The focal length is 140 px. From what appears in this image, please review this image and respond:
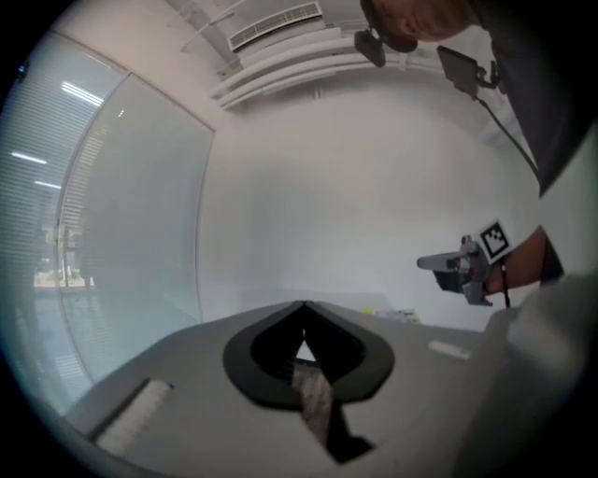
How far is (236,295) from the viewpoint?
1.046 meters

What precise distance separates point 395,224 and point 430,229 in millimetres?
238

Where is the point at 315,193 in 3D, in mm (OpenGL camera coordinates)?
(107, 290, -909)

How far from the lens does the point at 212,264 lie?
40.21 inches

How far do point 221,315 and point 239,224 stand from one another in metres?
0.804

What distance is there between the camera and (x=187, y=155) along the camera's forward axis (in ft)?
2.483

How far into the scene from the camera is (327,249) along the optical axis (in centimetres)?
88.3

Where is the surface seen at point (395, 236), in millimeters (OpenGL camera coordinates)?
(571, 4, -741)

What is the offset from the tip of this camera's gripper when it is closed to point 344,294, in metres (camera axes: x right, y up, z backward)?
(0.282, -0.316, -0.738)

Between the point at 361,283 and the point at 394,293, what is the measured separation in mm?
228

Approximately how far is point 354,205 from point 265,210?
0.612m

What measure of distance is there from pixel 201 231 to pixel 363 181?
1202mm

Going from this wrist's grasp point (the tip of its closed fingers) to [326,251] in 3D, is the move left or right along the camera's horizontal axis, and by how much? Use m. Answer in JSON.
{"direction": "right", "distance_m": 0.166}

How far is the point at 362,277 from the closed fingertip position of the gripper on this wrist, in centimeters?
82.5

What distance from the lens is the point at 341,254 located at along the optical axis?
85.4 centimetres

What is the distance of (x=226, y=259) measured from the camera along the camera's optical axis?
1092 mm

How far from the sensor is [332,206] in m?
0.871

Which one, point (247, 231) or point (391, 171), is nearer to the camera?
point (391, 171)

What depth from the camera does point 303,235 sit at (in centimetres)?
92.7

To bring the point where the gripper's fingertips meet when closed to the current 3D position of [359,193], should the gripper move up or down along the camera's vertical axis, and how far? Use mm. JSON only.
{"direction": "up", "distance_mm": 324}

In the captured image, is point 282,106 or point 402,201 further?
point 282,106

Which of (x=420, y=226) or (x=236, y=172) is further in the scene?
(x=236, y=172)

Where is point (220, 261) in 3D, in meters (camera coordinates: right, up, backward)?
(-0.648, -0.205, -1.075)

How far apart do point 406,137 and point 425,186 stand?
15.33 inches

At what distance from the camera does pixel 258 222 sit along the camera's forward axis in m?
1.021
